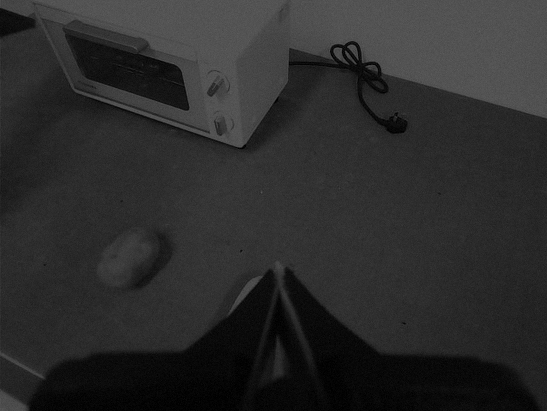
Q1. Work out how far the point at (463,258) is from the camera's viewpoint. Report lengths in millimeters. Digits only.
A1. 583

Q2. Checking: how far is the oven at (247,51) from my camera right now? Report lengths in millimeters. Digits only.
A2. 552

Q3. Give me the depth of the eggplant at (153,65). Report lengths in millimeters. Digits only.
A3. 598

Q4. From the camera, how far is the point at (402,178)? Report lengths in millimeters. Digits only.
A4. 674

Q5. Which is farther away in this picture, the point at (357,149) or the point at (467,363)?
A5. point at (357,149)

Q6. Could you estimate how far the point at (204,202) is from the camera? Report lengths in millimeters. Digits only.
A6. 626

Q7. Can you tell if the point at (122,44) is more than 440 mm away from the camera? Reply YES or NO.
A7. YES

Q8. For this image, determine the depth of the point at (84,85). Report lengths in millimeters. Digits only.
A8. 710

